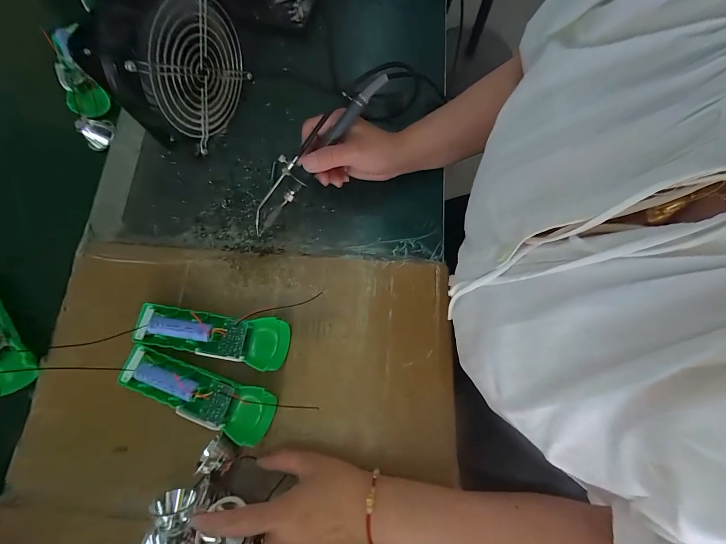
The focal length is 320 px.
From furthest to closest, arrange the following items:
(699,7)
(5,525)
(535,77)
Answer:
(5,525) → (535,77) → (699,7)

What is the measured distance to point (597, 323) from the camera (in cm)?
16.6

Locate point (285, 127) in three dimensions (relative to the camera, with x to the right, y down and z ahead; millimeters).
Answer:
(-98, -182, 398)

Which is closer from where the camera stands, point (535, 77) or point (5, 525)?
point (535, 77)

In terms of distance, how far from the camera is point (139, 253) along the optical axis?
354 mm

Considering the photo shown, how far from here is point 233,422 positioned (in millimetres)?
296

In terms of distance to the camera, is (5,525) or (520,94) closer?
(520,94)

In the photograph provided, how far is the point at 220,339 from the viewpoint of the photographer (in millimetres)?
311

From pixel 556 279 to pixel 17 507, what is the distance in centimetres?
48.7

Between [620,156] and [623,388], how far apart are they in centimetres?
12.2

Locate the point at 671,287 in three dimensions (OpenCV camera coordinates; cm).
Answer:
(13.9, 0.7, 14.2)

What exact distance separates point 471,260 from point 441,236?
116mm

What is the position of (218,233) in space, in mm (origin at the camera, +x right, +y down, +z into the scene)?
(-168, -45, 369)

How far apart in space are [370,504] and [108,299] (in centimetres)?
33.4

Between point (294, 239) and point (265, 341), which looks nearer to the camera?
point (265, 341)

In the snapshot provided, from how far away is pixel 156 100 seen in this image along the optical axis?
28.6 centimetres

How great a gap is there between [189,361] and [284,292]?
114 millimetres

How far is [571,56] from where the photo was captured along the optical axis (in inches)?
7.90

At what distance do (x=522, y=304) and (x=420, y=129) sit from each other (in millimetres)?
225

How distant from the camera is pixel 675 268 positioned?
14.3cm

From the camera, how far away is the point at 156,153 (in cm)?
38.1

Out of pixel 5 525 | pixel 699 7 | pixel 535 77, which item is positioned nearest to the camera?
pixel 699 7

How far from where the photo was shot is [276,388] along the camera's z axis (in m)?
0.32
